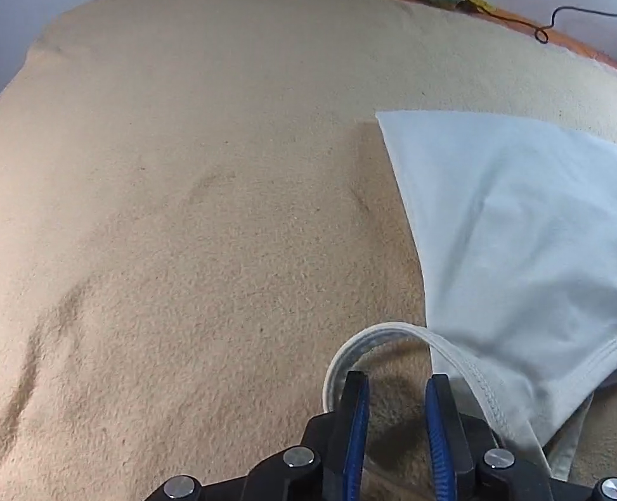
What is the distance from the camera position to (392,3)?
31.0cm

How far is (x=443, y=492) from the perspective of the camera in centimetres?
6.4

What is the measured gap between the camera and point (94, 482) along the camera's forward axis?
0.099 m

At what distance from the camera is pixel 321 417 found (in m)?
0.092

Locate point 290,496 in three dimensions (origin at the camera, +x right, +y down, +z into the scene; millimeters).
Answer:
(-6, 46, 64)

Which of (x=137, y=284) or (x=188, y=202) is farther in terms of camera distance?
(x=188, y=202)

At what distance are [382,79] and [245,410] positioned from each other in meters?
0.203

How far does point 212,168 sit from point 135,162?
1.62 inches

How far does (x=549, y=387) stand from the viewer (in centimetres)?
10.6

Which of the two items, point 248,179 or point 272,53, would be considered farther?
point 272,53

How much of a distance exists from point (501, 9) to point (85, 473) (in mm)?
578

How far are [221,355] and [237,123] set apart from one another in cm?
11.9

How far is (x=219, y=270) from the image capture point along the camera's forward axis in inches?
5.72

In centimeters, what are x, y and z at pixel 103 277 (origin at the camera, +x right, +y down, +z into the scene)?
(-8.3, 0.9, 14.0)

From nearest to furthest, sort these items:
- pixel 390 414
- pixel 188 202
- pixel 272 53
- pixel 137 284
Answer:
pixel 390 414 < pixel 137 284 < pixel 188 202 < pixel 272 53

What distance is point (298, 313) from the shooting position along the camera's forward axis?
0.138 meters

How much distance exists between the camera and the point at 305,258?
0.150m

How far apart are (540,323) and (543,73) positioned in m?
0.276

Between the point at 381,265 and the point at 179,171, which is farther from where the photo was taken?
the point at 179,171

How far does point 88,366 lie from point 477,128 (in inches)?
7.95

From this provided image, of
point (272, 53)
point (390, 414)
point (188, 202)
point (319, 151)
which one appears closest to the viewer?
point (390, 414)

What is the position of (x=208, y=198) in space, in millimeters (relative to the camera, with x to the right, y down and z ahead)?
(-44, -22, 164)

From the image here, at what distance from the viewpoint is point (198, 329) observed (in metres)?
0.132
